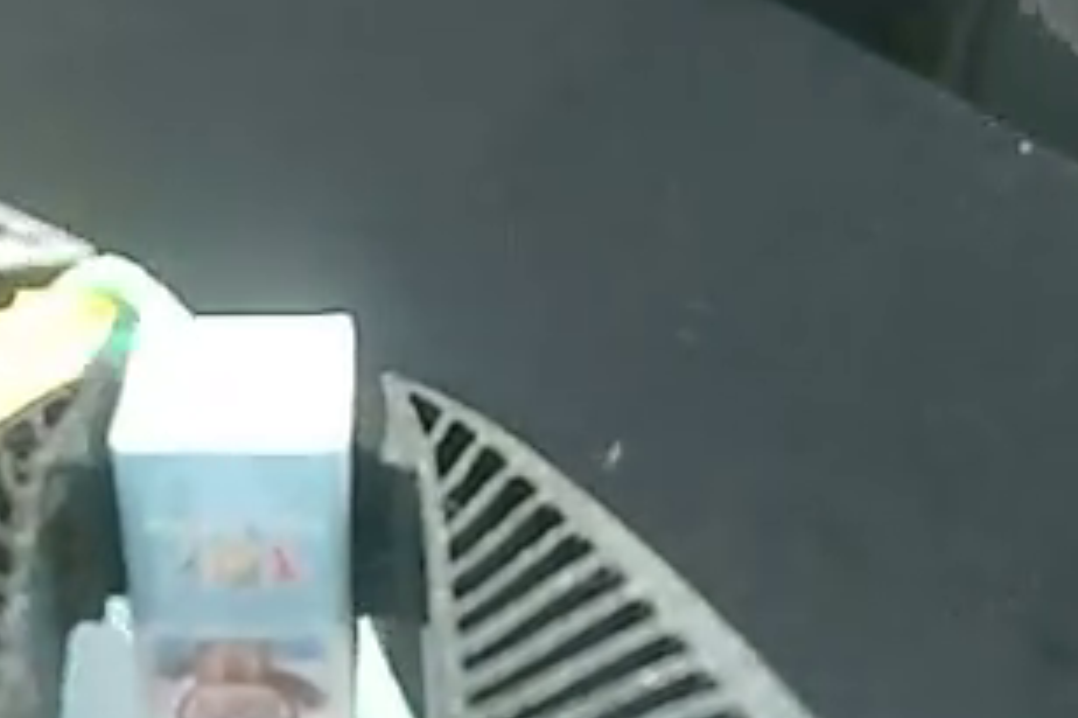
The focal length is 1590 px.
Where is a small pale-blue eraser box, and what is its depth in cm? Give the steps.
Location: (232, 642)
Opposite edges: (140, 669), (350, 667)
Apparent span = sqrt((350 - 140)**2 + (669 - 667)**2) = 210 px
Actual span ~ 1.6 cm
Distance from the camera = focal length * actual span / apparent span = 1590 * 1.6 / 210 = 12.1 cm
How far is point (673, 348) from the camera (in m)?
0.473
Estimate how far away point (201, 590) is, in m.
0.119
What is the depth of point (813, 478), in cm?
44.3
